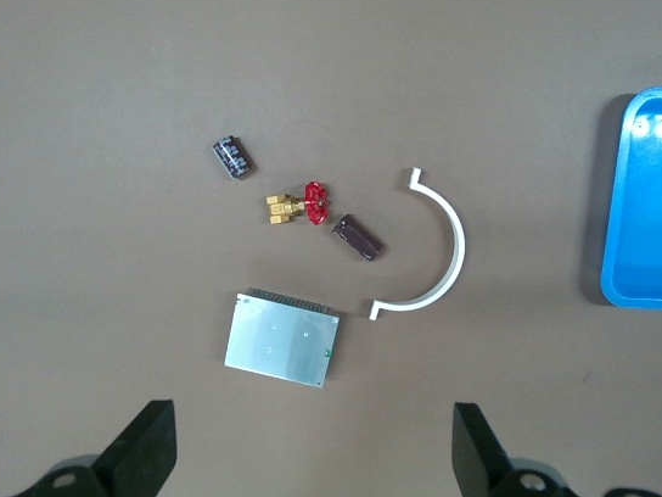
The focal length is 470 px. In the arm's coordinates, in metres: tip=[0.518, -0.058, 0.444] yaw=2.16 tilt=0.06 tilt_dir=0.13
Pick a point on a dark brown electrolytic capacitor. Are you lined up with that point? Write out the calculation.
Dark brown electrolytic capacitor: pixel (348, 229)
Where the gripper would land: (344, 249)
Offset right in the image ≈ 0.006 m
Offset up in the image ≈ 0.027 m
Image right, in the arm's axes = (cos(yaw), sin(yaw)) = (cos(2.16), sin(2.16)) = (-0.556, 0.831)
Image up, in the arm's axes = (-sin(yaw), cos(yaw)) = (-0.831, -0.556)
Move = offset right · image right + offset up · image up = 0.006 · (-0.556, 0.831) + 0.027 · (-0.831, -0.556) = (-0.026, -0.010) m
New position = tip + move = (0.518, -0.058) + (-0.026, -0.010) = (0.492, -0.068) m
Distance to move = √((-0.026)² + (-0.010)²) = 0.028 m
Lined up (within 0.02 m)? 0.028 ≥ 0.02, so no
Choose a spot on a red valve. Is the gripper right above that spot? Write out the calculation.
Red valve: pixel (317, 202)
Where the gripper would land: (344, 249)
Offset right in the image ≈ -0.031 m
Offset up in the image ≈ 0.062 m
Image right, in the arm's axes = (cos(yaw), sin(yaw)) = (cos(2.16), sin(2.16)) = (-0.556, 0.831)
Image up, in the arm's axes = (-sin(yaw), cos(yaw)) = (-0.831, -0.556)
Move = offset right · image right + offset up · image up = -0.031 · (-0.556, 0.831) + 0.062 · (-0.831, -0.556) = (-0.034, -0.060) m
New position = tip + move = (0.518, -0.058) + (-0.034, -0.060) = (0.484, -0.118) m
Distance to move = √((-0.034)² + (-0.060)²) = 0.069 m
Lined up (within 0.02 m)? 0.069 ≥ 0.02, so no
